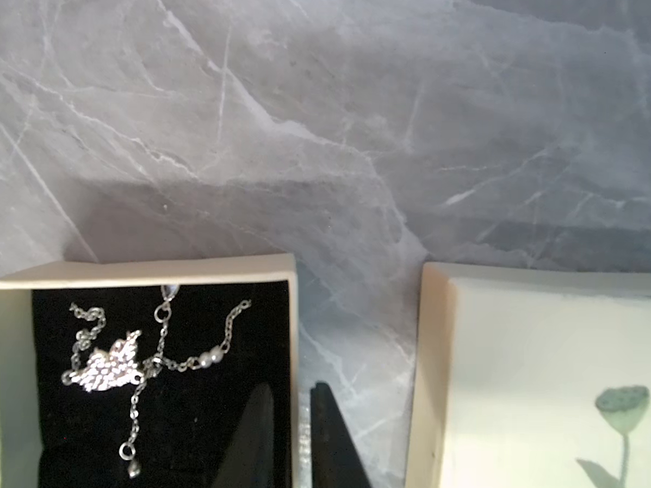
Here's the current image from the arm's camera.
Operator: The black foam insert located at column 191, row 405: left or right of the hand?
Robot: Left.
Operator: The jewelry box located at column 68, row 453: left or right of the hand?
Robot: Left.
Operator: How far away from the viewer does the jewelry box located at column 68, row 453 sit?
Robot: 4.3 in.
